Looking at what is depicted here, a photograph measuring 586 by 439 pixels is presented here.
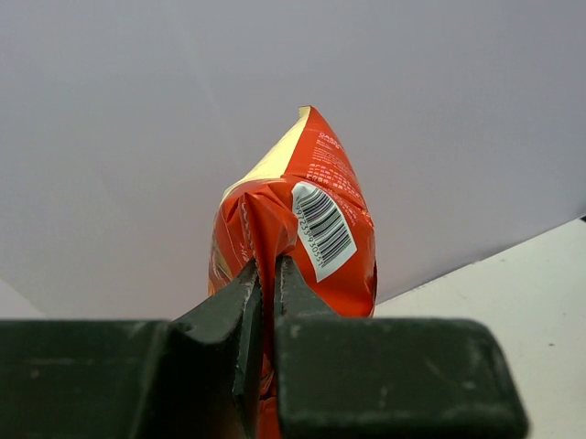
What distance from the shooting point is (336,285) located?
159 mm

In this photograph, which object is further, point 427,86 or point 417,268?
point 417,268

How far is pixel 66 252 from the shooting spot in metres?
0.536

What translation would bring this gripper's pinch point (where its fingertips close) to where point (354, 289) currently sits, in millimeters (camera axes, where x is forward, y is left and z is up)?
(16, -37, -14)

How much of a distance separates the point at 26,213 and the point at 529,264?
914mm

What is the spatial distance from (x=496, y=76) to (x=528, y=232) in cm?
39.9

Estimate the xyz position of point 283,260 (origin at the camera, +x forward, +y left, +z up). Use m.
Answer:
(0.134, 0.001, -0.014)

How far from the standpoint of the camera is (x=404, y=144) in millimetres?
598

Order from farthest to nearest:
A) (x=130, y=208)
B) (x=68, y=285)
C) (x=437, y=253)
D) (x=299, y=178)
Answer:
(x=437, y=253)
(x=68, y=285)
(x=130, y=208)
(x=299, y=178)

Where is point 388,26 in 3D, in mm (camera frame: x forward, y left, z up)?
(490, -141, 270)

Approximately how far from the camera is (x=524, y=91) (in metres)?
0.597

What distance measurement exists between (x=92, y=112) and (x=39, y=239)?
0.207m

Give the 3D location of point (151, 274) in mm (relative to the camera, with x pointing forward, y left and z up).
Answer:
(602, 226, -87)

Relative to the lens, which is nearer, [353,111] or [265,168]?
[265,168]

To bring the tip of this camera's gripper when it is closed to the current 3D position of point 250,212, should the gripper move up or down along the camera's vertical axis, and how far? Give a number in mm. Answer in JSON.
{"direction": "up", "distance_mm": 21}

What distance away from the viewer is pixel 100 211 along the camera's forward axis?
51.9 centimetres

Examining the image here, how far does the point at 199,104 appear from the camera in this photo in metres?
0.482

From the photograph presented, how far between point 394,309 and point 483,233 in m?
0.251

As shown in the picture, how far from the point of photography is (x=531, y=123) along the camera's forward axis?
0.638 metres

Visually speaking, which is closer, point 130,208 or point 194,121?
point 194,121

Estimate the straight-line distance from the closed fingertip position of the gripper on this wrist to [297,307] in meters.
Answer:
0.061

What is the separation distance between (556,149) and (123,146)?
769mm

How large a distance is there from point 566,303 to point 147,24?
82.5 cm

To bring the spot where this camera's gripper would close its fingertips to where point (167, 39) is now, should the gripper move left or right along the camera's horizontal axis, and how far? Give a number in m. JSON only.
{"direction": "left", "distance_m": 0.139}

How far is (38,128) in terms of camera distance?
17.52 inches

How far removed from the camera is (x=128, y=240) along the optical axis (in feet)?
1.821

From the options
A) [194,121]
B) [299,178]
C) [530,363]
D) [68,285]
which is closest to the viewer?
[299,178]
